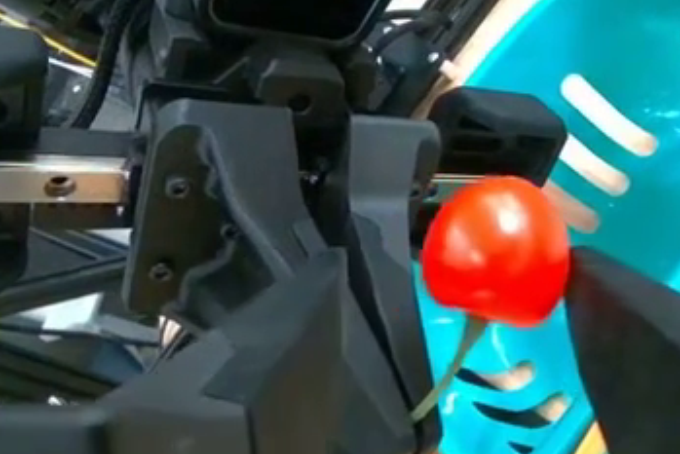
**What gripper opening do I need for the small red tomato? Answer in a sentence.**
The real-world width of the small red tomato is close to 23 millimetres.

